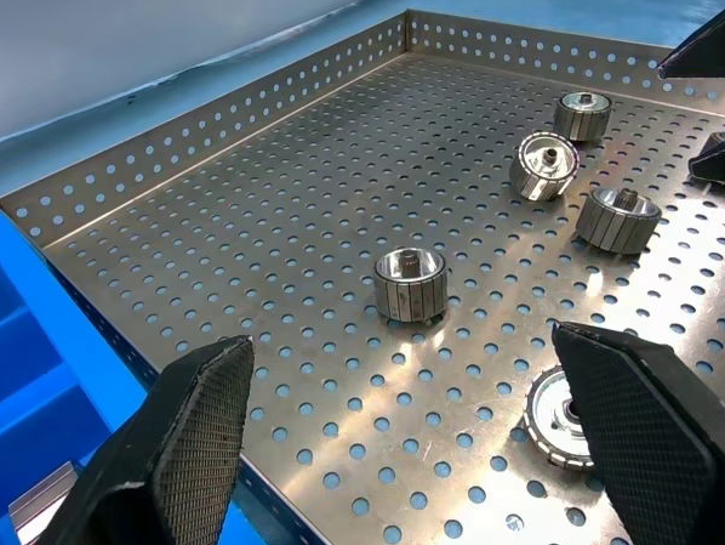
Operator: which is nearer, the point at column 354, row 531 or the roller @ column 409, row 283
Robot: point at column 354, row 531
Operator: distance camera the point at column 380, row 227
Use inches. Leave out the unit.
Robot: 11.9
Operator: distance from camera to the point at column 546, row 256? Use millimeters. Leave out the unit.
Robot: 272
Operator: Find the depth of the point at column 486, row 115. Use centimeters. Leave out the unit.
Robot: 39.9
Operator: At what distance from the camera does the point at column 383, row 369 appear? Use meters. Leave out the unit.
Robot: 0.223
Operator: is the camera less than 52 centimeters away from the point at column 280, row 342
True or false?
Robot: true
